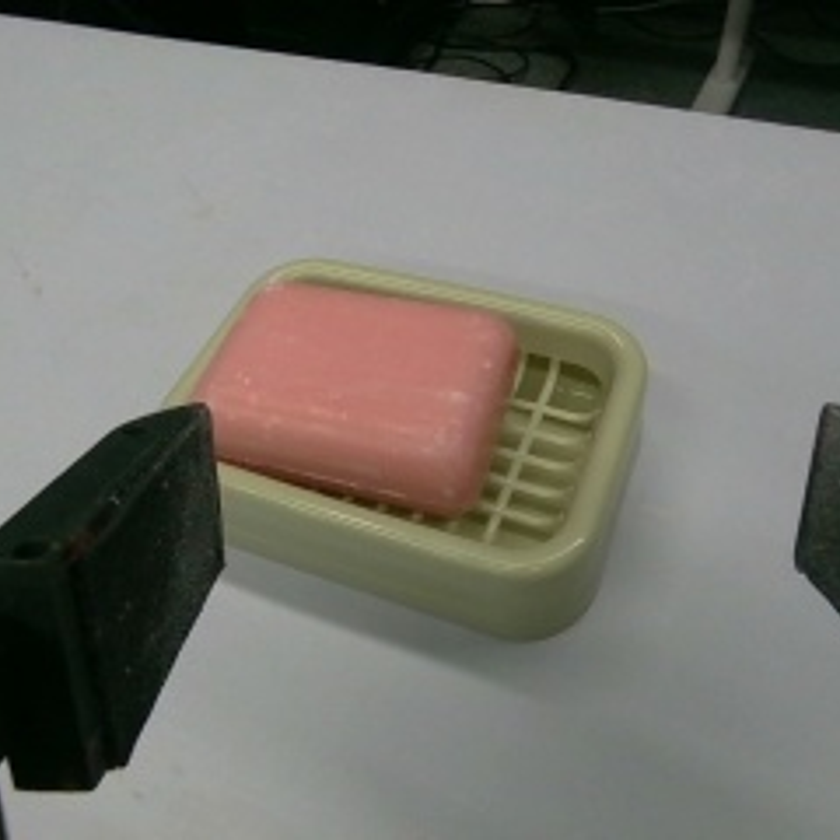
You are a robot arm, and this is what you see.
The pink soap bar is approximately fifty-three millimetres in width.
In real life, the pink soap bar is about seventy-seven millimetres long.
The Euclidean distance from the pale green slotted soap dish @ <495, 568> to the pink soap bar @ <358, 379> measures fifty-eight millimetres.
